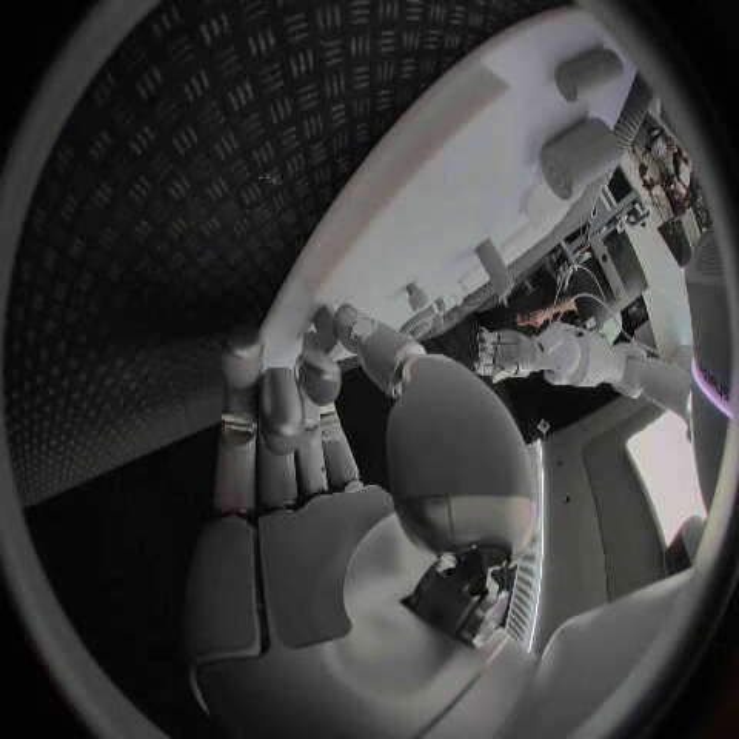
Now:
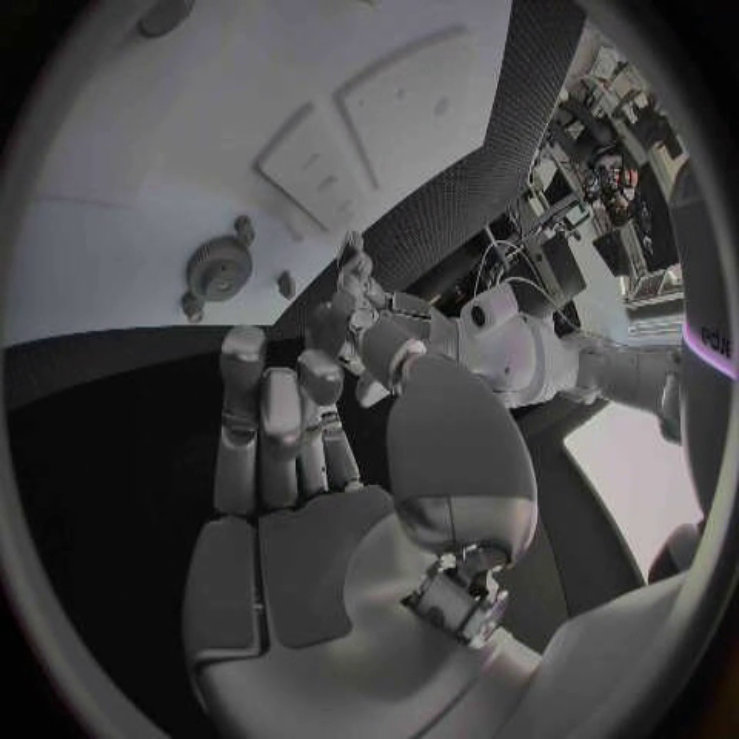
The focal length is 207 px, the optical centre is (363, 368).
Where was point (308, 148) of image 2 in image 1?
[481, 269]
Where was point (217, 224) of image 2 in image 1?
[429, 301]
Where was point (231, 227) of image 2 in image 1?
[433, 301]
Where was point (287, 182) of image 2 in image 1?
[467, 283]
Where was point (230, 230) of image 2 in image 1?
[431, 302]
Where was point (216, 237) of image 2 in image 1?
[424, 307]
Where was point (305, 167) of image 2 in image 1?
[476, 275]
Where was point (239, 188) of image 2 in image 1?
[446, 287]
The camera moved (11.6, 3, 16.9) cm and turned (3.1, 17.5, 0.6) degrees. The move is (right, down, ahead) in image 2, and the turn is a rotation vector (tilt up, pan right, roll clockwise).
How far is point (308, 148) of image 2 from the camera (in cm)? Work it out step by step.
In image 1: (481, 269)
Lens distortion: too large to triangulate
Depth ≈ 11.0 cm
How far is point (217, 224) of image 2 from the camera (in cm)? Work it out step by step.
In image 1: (429, 301)
Lens distortion: too large to triangulate
Depth ≈ 12.0 cm
